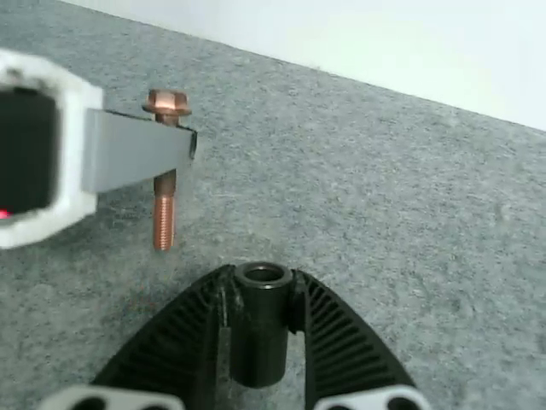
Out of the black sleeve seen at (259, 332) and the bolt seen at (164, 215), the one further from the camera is the bolt.
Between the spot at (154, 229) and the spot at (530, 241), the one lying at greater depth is the spot at (530, 241).
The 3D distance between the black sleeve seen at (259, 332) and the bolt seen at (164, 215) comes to 8.4 centimeters.
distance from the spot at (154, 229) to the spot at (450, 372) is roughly 16.1 centimeters
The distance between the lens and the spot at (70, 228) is 24.3 centimeters.
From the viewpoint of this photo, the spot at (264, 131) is 34.1 centimeters away.
